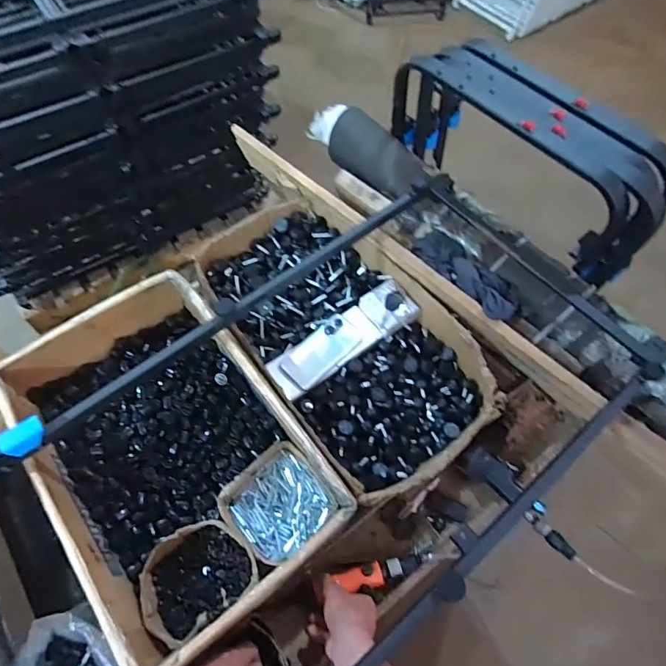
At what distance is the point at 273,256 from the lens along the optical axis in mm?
935

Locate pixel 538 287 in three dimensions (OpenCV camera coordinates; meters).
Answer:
(0.361, -0.082, 0.812)

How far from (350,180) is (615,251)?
1.732 ft

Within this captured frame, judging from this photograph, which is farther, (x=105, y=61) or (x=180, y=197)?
(x=180, y=197)

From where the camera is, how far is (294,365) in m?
0.827

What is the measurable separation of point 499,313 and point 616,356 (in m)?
0.191

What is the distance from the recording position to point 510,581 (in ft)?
4.858

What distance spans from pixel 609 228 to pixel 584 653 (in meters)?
1.266

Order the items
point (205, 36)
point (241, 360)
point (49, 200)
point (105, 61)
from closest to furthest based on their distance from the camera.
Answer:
point (241, 360) → point (105, 61) → point (205, 36) → point (49, 200)

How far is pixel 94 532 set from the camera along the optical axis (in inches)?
26.22

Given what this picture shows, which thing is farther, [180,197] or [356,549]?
[180,197]

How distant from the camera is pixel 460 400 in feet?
2.638

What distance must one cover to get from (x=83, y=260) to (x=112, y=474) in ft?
3.813

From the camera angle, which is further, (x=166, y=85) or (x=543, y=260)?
(x=166, y=85)

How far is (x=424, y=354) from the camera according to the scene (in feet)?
2.877

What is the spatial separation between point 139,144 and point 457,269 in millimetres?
1094

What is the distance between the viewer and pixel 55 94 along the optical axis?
1.073 meters

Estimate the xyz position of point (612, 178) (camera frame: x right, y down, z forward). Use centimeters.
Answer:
(41.0, -22.8, 68.0)

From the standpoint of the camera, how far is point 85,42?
1.012 metres

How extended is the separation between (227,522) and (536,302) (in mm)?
638

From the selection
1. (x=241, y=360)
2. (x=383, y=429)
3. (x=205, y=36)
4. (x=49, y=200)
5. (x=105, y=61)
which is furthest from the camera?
(x=49, y=200)

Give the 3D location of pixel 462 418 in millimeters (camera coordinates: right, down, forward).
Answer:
(223, 148, 798)

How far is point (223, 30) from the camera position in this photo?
127.3 cm
